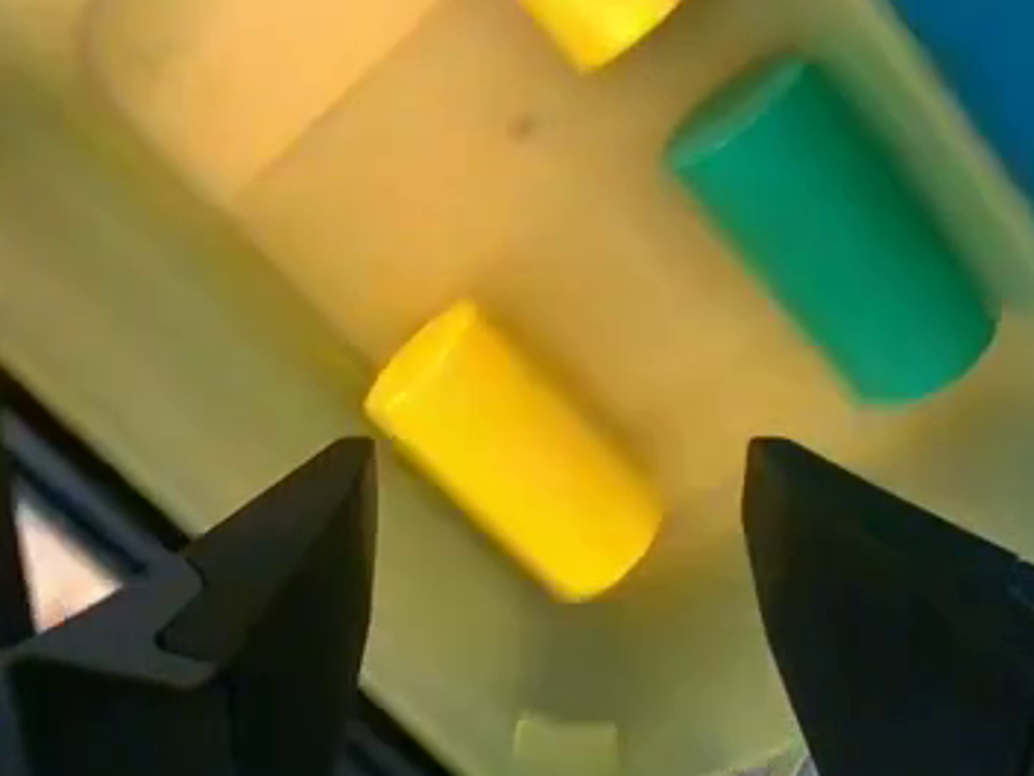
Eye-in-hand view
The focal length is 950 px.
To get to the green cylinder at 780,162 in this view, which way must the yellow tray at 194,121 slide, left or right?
right

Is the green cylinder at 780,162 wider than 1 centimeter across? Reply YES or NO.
YES.

